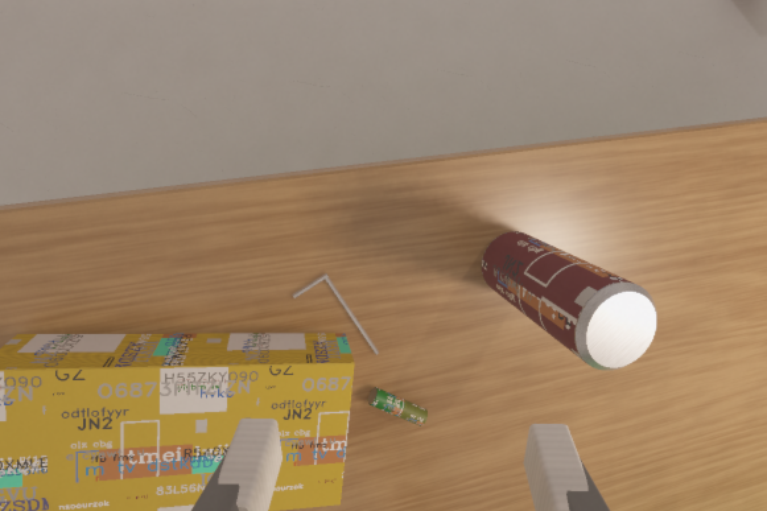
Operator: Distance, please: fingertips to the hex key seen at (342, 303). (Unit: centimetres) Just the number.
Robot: 23.2
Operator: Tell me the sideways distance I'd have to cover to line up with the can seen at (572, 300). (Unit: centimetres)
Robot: 9.5 right
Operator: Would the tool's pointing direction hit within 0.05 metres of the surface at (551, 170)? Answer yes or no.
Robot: No.
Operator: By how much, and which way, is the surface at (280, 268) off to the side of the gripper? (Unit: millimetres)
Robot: 91 left
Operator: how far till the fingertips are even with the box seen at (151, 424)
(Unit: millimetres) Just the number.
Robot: 120
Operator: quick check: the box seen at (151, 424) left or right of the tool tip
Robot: left
